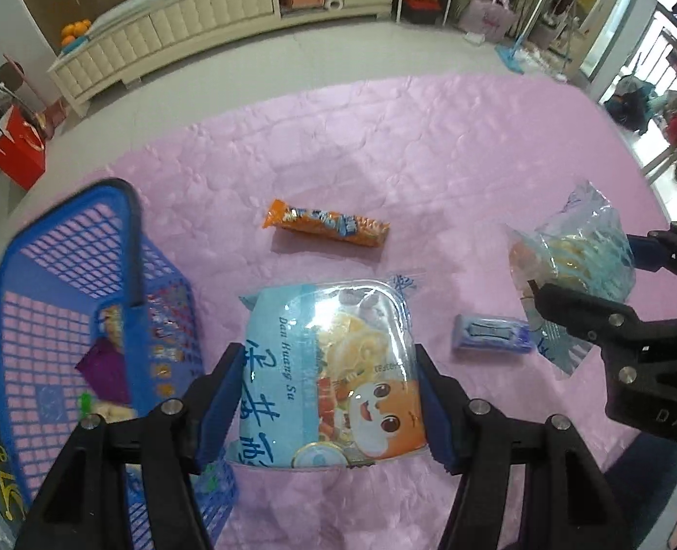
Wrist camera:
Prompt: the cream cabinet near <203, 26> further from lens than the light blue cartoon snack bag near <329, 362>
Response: Yes

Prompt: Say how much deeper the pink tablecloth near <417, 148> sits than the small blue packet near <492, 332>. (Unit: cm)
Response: Estimated 7.6 centimetres.

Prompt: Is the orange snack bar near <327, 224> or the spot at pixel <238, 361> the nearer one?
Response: The spot at pixel <238, 361> is nearer the lens.

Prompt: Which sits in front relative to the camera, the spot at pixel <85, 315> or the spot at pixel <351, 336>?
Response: The spot at pixel <351, 336> is in front.

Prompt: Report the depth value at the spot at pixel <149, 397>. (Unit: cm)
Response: Depth: 10.8 centimetres.

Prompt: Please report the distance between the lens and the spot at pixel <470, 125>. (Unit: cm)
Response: Approximately 31.6 centimetres.

